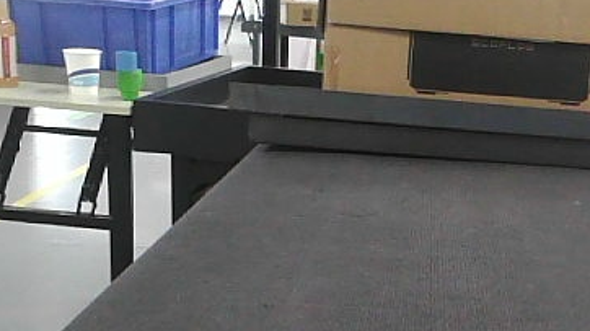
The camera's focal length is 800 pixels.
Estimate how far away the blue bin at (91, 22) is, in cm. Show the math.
Physical size ≈ 43.0 cm
Edge pixels: (10, 17), (216, 32)
Size in pixels = √((216 − 10)² + (32 − 17)²) = 207 px
Distance from the camera = focal length × physical size ÷ size in pixels = 800 × 43.0 ÷ 207 = 166.2 cm
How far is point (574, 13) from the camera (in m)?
1.011
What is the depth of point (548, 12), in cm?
101.0
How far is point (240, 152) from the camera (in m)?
1.367
